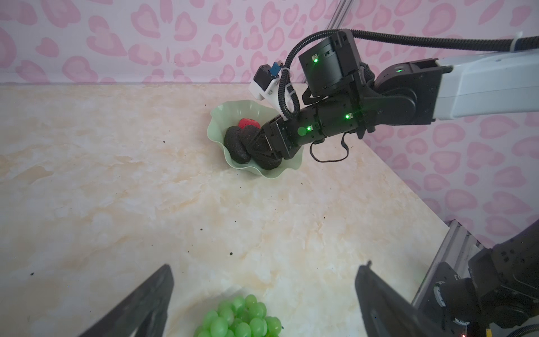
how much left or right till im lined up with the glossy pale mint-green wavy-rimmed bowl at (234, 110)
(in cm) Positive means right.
-6.5
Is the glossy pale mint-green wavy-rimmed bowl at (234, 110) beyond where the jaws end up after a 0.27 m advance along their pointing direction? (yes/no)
yes
